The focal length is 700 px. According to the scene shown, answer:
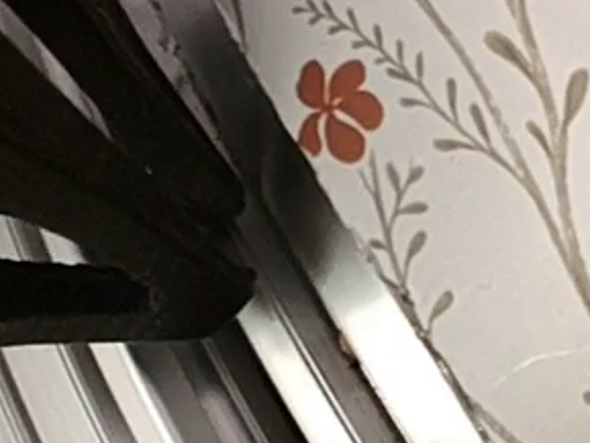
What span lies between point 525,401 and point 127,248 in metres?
0.055

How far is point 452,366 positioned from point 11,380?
101mm

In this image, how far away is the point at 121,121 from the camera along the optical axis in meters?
0.103

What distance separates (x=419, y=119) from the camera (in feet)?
0.289

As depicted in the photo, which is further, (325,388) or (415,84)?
(325,388)

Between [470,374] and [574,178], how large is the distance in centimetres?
2.8

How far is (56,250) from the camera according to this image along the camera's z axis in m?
0.133

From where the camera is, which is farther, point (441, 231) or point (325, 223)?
point (325, 223)

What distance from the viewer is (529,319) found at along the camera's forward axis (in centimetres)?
8.0

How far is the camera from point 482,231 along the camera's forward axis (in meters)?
0.083

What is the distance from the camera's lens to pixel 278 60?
10.1 cm

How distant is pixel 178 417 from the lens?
118 millimetres

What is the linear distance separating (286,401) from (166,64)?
0.071 metres

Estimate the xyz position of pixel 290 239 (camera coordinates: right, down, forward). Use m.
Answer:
(-0.001, 0.003, 0.124)

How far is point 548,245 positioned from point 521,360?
14mm

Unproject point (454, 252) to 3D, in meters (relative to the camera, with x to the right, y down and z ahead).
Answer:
(0.020, 0.004, 0.086)

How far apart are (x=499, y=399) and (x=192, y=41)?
92 mm

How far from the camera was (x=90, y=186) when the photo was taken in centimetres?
8.0

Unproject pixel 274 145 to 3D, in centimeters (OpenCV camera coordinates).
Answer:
(-0.4, -1.4, 12.6)

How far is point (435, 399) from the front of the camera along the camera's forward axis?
108 millimetres

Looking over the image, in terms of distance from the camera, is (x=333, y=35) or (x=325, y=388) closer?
(x=333, y=35)
